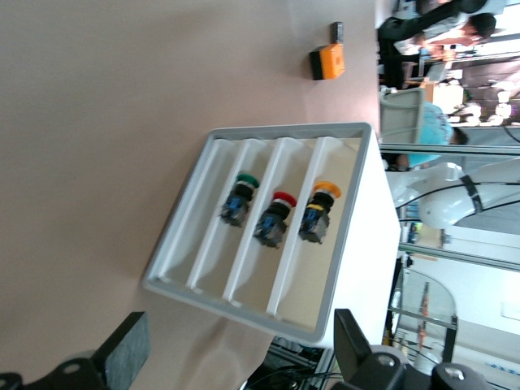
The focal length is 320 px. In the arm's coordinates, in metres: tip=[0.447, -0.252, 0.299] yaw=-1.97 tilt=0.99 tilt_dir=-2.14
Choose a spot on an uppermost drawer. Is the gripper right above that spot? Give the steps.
Uppermost drawer: pixel (344, 244)
Going straight down, the gripper lands at: (12, 226)
Offset right in the image: about 0.210 m
Offset up in the image: about -0.034 m
Image right, in the arm's axes = (cos(yaw), sin(yaw)) = (cos(-1.97), sin(-1.97)) = (-0.389, -0.921)
Image up, in the arm's axes = (-sin(yaw), cos(yaw)) = (0.921, -0.389)
Move = offset right * image right + offset up * image up = 0.210 * (-0.389, -0.921) + (-0.034) * (0.921, -0.389) = (-0.113, -0.180) m
Goal = tip + move = (0.447, -0.252) + (-0.113, -0.180) = (0.334, -0.432) m
Length of the move = sqrt((-0.113)^2 + (-0.180)^2) = 0.213 m
Lined up (within 0.02 m)? 0.213 >= 0.02, so no
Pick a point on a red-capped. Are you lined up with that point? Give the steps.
Red-capped: pixel (275, 218)
Going straight down, the gripper lands at: (12, 226)
Offset right in the image: about 0.246 m
Offset up in the image: about -0.029 m (as if seen from straight overhead; perspective puts the point's pixel above the landing spot)
Image right, in the arm's axes = (cos(yaw), sin(yaw)) = (cos(-1.97), sin(-1.97)) = (-0.389, -0.921)
Image up, in the arm's axes = (-sin(yaw), cos(yaw)) = (0.921, -0.389)
Move = offset right * image right + offset up * image up = 0.246 * (-0.389, -0.921) + (-0.029) * (0.921, -0.389) = (-0.122, -0.215) m
Goal = tip + move = (0.447, -0.252) + (-0.122, -0.215) = (0.325, -0.467) m
Length of the move = sqrt((-0.122)^2 + (-0.215)^2) = 0.247 m
Lined up (within 0.02 m)? 0.247 >= 0.02, so no
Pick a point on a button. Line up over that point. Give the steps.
Button: pixel (318, 208)
Going straight down, the gripper lands at: (12, 226)
Offset right in the image: about 0.250 m
Offset up in the image: about -0.008 m (as if seen from straight overhead; perspective puts the point's pixel above the landing spot)
Image right, in the arm's axes = (cos(yaw), sin(yaw)) = (cos(-1.97), sin(-1.97)) = (-0.389, -0.921)
Image up, in the arm's axes = (-sin(yaw), cos(yaw)) = (0.921, -0.389)
Move = offset right * image right + offset up * image up = 0.250 * (-0.389, -0.921) + (-0.008) * (0.921, -0.389) = (-0.105, -0.227) m
Goal = tip + move = (0.447, -0.252) + (-0.105, -0.227) = (0.342, -0.479) m
Length of the move = sqrt((-0.105)^2 + (-0.227)^2) = 0.250 m
Lined up before moving (within 0.02 m)? 0.250 >= 0.02, so no
